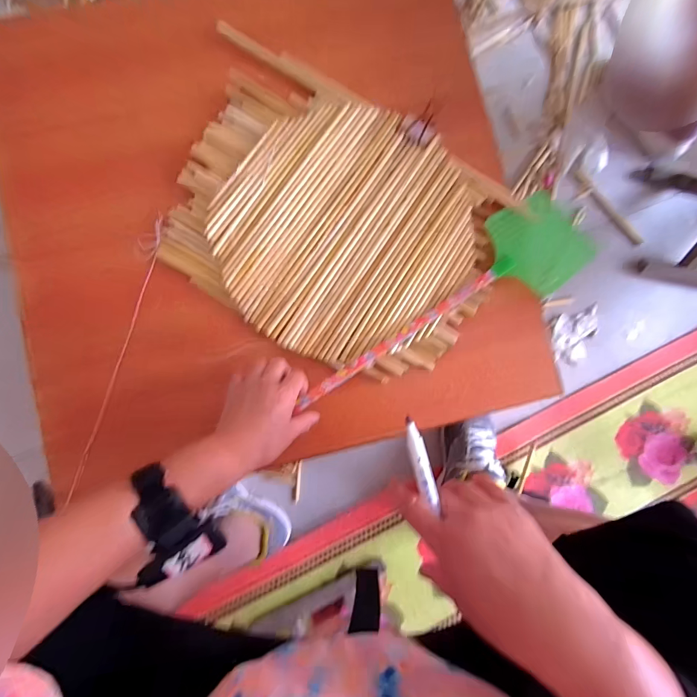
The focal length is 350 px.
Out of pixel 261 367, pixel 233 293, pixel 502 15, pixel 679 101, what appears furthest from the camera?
pixel 502 15

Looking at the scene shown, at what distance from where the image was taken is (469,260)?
480 mm

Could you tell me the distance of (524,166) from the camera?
755 mm

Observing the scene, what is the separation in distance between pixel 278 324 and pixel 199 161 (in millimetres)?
248

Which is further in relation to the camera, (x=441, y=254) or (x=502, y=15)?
(x=502, y=15)

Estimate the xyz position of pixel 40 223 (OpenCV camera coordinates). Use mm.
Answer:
(-379, -153, 431)

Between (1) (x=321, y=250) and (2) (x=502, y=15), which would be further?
(2) (x=502, y=15)

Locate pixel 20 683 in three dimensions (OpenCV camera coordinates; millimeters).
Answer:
(-179, 183, 191)

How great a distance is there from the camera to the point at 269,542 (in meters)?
0.614

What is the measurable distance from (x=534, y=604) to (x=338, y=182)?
48.2 centimetres

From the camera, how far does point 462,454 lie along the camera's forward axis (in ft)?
2.110

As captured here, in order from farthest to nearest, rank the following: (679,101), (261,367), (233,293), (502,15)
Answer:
(502,15)
(679,101)
(233,293)
(261,367)

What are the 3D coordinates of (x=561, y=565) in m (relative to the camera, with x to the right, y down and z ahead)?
(0.140, 0.142, 0.230)

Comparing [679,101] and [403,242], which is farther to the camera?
[679,101]

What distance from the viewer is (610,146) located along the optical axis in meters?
0.787

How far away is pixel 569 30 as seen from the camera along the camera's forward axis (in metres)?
0.788

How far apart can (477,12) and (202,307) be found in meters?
0.912

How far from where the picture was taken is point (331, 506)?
27.35 inches

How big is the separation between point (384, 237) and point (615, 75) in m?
0.703

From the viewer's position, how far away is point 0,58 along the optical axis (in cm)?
47.1

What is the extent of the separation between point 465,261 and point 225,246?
32.4 cm

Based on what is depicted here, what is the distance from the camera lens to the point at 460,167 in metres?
0.487

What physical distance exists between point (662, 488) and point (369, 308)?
73.9 cm
